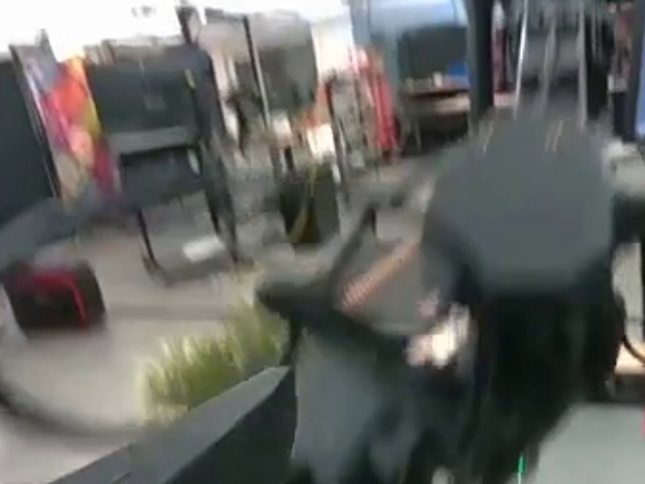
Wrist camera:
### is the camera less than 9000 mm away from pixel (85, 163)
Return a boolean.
true

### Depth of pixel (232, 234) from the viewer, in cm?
460.0 cm

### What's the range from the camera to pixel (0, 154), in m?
4.863 m

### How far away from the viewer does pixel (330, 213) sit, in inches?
177.8 in

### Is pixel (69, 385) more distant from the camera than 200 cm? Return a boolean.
true

